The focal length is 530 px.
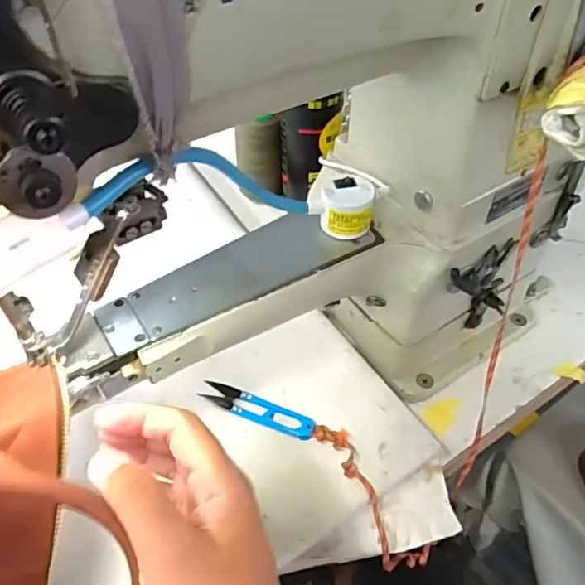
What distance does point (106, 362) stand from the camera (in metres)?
0.31

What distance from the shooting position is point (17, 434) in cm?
26.6

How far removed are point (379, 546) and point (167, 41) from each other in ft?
1.15

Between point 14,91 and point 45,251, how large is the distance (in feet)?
0.21

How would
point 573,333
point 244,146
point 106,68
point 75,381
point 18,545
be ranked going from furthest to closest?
point 244,146 > point 573,333 > point 75,381 > point 18,545 > point 106,68

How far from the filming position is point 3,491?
0.773 ft

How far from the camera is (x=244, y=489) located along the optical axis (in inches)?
10.39

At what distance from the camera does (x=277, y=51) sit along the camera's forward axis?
8.94 inches

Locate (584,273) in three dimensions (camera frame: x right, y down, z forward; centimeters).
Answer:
(31.4, -2.1, 56.4)

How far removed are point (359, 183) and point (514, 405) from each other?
0.824 ft

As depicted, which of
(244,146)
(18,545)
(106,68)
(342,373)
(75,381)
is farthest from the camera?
(244,146)

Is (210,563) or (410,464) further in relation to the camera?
(410,464)

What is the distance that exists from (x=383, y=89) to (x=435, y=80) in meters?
0.05

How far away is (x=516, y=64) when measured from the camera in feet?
0.94

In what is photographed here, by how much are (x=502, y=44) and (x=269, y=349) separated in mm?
299

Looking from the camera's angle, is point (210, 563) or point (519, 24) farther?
point (519, 24)

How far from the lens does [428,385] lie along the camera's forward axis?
0.46 m

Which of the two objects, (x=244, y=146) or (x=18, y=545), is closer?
(x=18, y=545)

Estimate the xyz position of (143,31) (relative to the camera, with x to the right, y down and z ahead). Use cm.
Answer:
(-5.2, -9.1, 18.6)

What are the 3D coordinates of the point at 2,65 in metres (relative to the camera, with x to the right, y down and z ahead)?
(-0.090, -0.071, 0.167)

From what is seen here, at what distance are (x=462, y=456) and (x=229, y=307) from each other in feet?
0.79

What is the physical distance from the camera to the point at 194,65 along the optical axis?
0.683 ft

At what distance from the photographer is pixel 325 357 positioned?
18.26 inches
